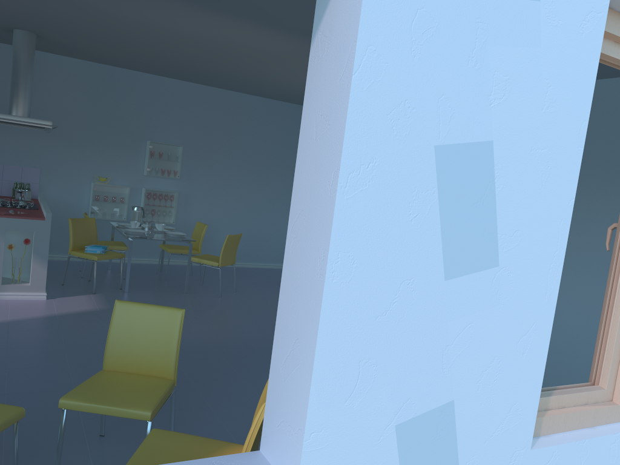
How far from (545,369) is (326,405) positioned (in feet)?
12.1

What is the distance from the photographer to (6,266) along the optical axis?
5.07 m

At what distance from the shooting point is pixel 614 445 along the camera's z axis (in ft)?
5.71

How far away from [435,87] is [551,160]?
434 millimetres

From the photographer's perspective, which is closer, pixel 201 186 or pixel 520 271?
pixel 520 271

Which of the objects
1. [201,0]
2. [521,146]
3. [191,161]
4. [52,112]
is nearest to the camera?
[521,146]

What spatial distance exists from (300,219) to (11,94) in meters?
5.25

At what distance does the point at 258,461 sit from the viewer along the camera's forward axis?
1284 millimetres

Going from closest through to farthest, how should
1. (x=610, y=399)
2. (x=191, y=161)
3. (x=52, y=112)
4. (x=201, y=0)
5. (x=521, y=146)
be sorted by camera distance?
(x=521, y=146) < (x=610, y=399) < (x=201, y=0) < (x=52, y=112) < (x=191, y=161)

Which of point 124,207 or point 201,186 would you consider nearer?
point 124,207

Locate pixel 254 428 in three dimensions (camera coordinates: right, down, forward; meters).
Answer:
(-0.17, 0.61, 1.66)

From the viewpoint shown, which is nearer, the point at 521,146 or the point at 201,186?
the point at 521,146

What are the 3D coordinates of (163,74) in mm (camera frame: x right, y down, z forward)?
(-1875, -2022, 6857)

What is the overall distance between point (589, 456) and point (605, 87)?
11.5 feet

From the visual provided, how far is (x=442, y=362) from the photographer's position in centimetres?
132

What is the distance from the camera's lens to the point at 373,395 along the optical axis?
4.02 feet

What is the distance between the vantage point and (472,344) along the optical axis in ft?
4.45

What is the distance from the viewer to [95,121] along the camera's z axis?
6750 millimetres

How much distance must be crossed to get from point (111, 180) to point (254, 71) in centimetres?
249

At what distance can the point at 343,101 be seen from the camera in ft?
3.61

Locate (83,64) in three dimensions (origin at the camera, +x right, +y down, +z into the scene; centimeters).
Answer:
(-278, -206, 659)

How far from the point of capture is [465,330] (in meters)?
1.34

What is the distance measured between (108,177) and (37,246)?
87.7 inches
